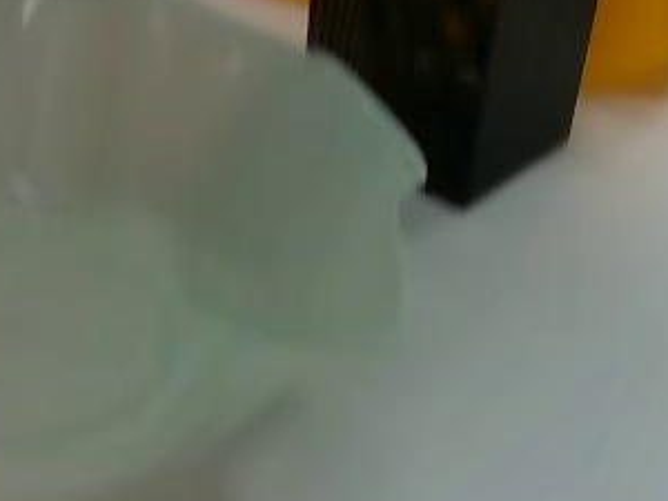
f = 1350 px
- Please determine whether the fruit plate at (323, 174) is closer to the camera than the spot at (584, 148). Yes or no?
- Yes
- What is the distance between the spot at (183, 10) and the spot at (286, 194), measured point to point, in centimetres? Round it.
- Looks like 7 centimetres.
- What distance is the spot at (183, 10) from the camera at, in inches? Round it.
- Its depth is about 16 inches.
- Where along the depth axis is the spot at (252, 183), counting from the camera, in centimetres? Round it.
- Somewhere near 40 centimetres.
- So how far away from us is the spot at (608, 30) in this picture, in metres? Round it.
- Roughly 0.50 metres.
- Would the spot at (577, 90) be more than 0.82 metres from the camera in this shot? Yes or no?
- No
